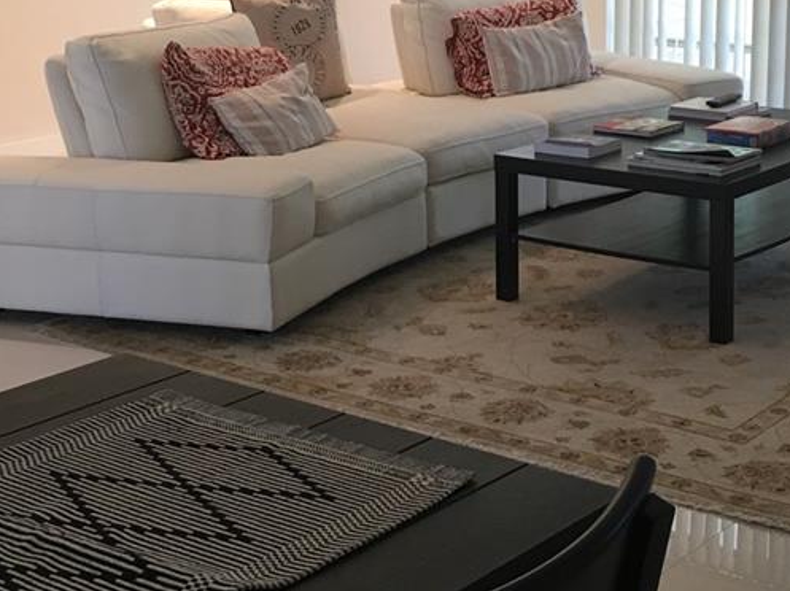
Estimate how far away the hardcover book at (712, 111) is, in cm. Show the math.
Edges: (668, 111), (757, 111)
Real span ≈ 29.6 cm
Span in pixels = 757 − 668 = 89 px
Focal length ≈ 1600 px
Distance = focal length × real span ÷ span in pixels = 1600 × 29.6 ÷ 89 = 532.1 cm
